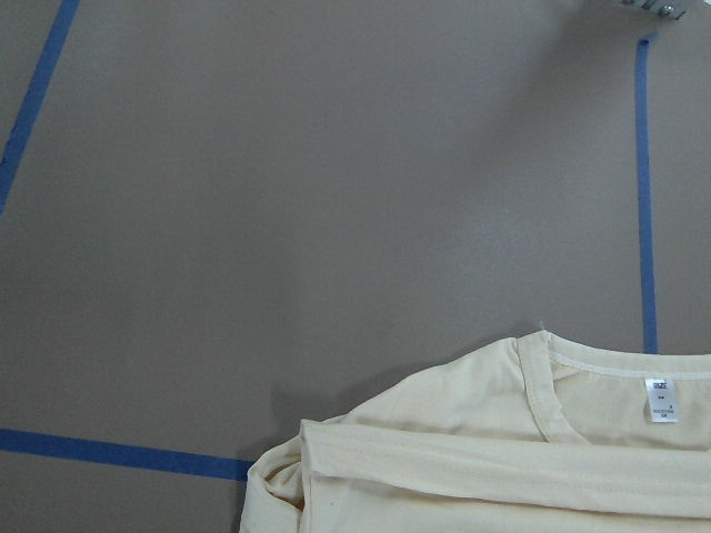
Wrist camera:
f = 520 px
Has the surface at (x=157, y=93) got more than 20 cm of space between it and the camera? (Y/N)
Y.
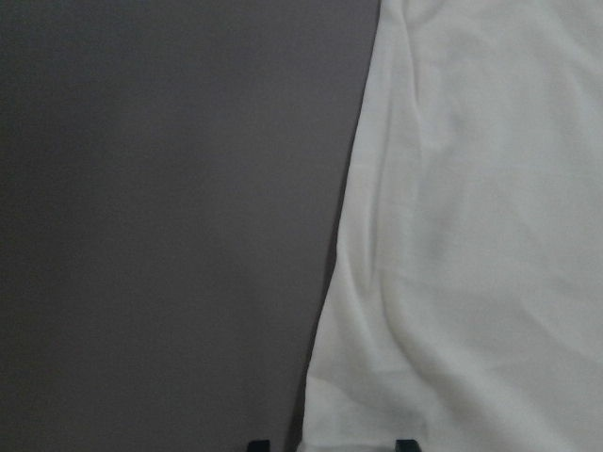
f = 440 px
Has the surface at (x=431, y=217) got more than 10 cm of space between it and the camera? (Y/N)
Y.
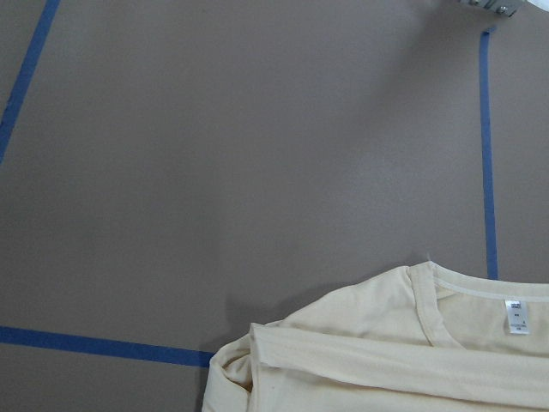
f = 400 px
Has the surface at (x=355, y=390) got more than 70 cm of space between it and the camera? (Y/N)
N.
